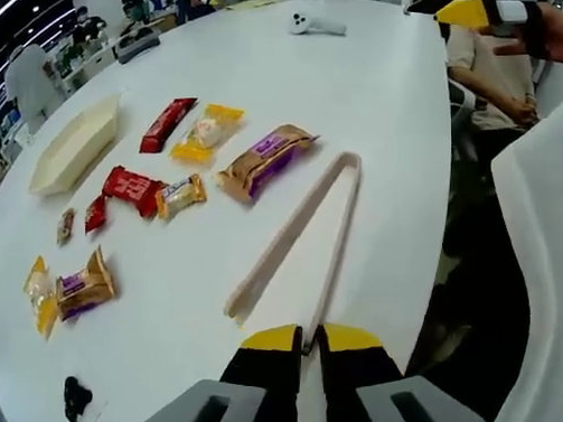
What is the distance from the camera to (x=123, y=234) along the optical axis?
170 mm

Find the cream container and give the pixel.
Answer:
[72,143]

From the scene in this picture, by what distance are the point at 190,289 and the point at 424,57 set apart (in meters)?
0.524

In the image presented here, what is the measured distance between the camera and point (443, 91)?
251 millimetres

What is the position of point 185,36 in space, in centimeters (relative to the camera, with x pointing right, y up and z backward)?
(-35.0, 59.7, -60.4)

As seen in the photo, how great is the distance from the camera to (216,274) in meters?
0.144

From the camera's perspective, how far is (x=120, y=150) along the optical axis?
0.794 ft

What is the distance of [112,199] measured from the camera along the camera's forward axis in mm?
195

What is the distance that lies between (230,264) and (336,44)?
43.4cm

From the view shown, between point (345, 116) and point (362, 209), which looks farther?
point (345, 116)

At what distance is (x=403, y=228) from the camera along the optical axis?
0.146 metres

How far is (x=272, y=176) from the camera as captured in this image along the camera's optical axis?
7.19 inches

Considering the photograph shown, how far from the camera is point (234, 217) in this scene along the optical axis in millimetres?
166

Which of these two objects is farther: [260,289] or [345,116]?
[345,116]

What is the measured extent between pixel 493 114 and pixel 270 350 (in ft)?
3.196

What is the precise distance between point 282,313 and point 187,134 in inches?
6.89

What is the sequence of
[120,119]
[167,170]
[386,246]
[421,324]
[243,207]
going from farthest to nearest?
[120,119]
[167,170]
[243,207]
[386,246]
[421,324]

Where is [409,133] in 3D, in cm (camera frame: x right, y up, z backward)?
(12.3, 7.7, -19.9)
